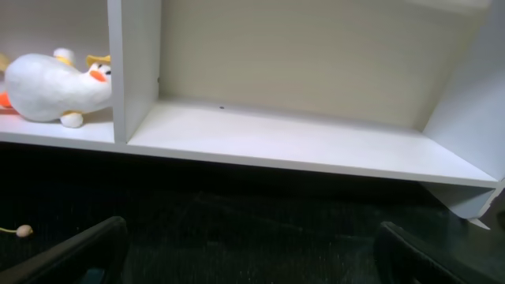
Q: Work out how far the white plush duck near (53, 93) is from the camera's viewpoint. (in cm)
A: 27.7 centimetres
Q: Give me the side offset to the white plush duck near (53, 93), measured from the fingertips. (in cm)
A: 21.8 centimetres left
